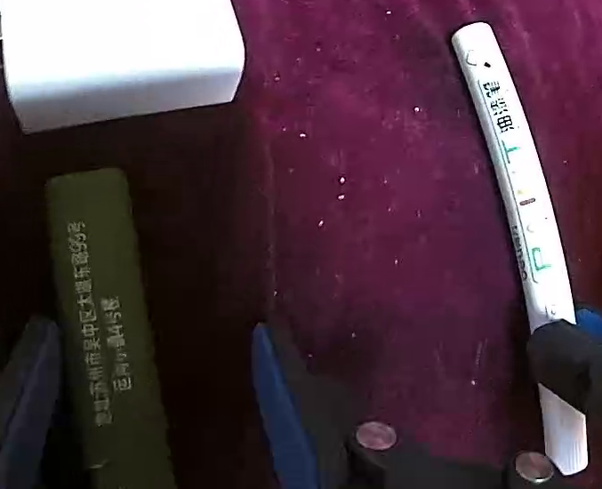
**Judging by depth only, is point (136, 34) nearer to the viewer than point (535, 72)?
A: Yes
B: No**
A: Yes

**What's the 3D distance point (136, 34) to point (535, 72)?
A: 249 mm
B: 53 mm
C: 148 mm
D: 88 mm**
C: 148 mm

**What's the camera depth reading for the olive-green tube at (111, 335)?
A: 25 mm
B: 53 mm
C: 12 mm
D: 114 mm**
D: 114 mm

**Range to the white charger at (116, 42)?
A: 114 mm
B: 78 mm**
A: 114 mm

